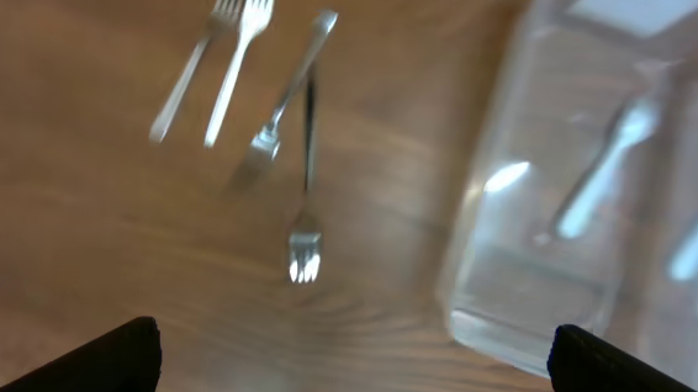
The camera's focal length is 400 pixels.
What's the depth of the metal forks near (220, 24) in this frame, in centimetres? Answer in a sentence. -> The metal forks near (220, 24) is at a depth of 38.3cm.
